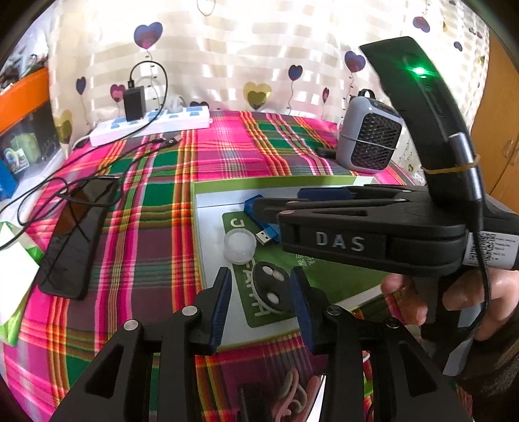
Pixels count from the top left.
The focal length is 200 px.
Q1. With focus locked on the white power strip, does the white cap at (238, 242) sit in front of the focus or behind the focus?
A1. in front of the focus

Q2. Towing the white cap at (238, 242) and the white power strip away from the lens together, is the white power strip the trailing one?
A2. no

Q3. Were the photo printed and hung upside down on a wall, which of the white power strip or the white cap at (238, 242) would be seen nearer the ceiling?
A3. the white cap

